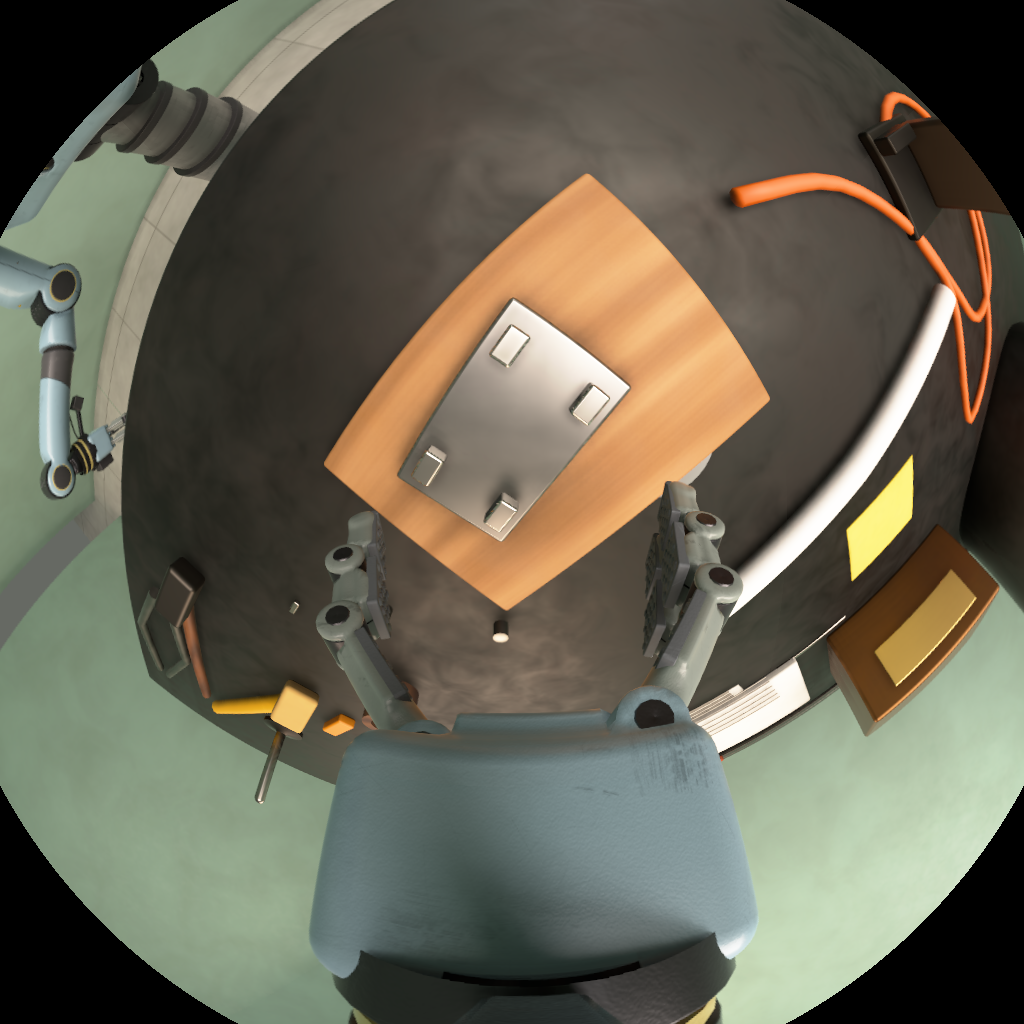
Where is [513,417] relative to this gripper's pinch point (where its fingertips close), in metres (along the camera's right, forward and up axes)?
(-0.002, 0.061, 0.063)

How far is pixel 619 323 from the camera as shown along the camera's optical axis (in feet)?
0.610

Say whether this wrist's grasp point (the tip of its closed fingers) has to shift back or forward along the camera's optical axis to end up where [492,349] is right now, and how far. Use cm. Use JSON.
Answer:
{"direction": "forward", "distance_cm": 3.0}

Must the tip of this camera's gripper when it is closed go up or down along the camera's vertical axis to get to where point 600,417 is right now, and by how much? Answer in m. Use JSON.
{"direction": "up", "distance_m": 0.064}

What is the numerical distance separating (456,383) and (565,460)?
0.083 m

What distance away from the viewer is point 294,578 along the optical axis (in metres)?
0.322

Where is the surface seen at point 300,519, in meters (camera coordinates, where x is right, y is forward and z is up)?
(-0.195, 0.283, -0.007)

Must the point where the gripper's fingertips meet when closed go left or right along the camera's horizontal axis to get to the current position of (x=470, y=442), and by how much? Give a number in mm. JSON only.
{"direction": "left", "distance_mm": 29}

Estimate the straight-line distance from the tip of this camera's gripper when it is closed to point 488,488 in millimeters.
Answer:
89

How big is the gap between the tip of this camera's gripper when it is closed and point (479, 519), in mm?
100

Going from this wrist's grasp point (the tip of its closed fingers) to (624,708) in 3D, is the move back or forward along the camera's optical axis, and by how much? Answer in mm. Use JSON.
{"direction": "back", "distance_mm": 92}

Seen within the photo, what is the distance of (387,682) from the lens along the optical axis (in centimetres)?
7.3

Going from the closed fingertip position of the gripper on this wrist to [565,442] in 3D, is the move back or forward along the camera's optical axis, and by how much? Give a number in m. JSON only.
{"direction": "forward", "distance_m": 0.066}

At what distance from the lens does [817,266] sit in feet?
0.519

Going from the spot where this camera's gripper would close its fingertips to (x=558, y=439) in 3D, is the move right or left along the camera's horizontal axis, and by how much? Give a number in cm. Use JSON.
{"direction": "right", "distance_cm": 2.5}

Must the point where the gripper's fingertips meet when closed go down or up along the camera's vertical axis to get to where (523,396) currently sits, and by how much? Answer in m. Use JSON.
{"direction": "up", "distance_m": 0.075}

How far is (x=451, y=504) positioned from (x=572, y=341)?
132 mm

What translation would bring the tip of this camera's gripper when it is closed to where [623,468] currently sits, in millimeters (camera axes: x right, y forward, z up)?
(74, 86, 36)

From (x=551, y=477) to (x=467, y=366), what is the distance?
3.44 inches

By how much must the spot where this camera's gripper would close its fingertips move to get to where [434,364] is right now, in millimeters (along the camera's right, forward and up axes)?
(-52, 60, 100)
